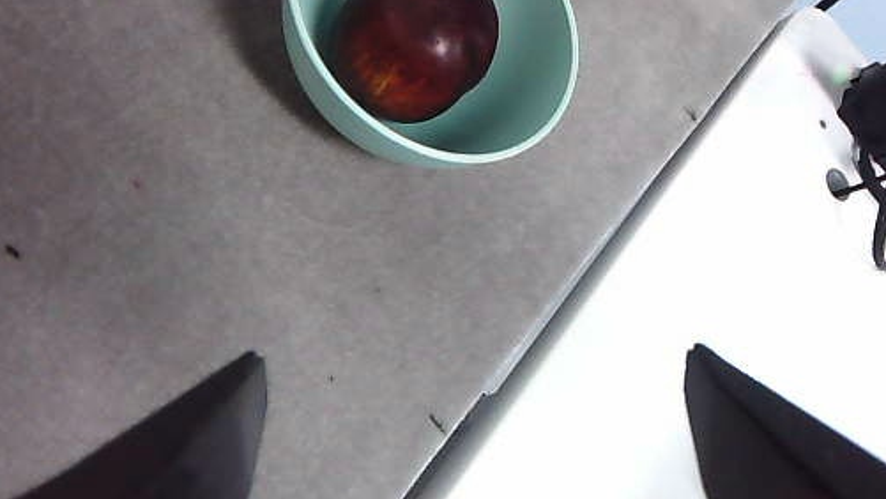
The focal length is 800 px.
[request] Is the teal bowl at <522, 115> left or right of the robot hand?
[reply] Right
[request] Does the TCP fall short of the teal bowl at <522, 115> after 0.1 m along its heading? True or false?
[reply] True
